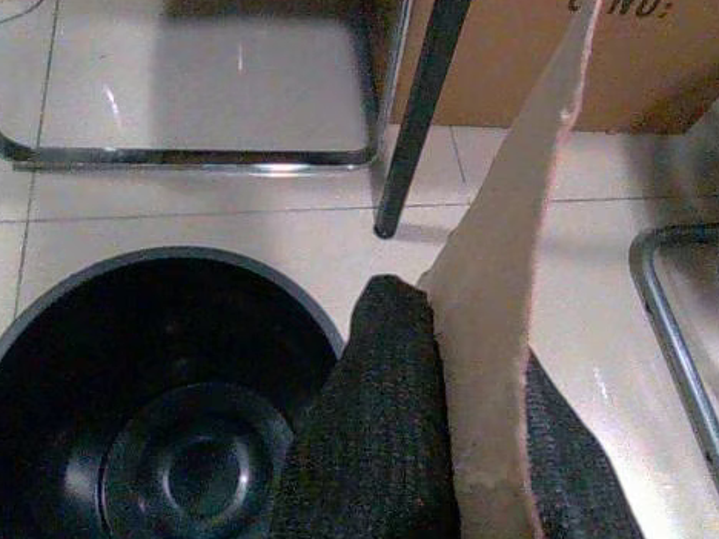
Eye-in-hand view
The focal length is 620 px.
Q1. How far back from the lens is the surface at [434, 512] (millimetres)?
A1. Along the camera's viewing axis, the surface at [434, 512] is 60 mm out.

Q2. Find the distance between the surface at [9, 244] and the camera. I need it in millimetres.
A2. The surface at [9, 244] sits 762 mm from the camera.

Q3. is the surface at [99, 221] closer than 1000 mm to the camera
A3. Yes

Q4. What's the depth to the surface at [418, 140] (millimetres)?
A4. By my estimate, the surface at [418, 140] is 662 mm from the camera.

Q5. If you measured straight from the surface at [99, 221] to the surface at [443, 304] with a ruler, what would you get (millimetres)?
A5. The actual distance between the surface at [99, 221] and the surface at [443, 304] is close to 788 mm.

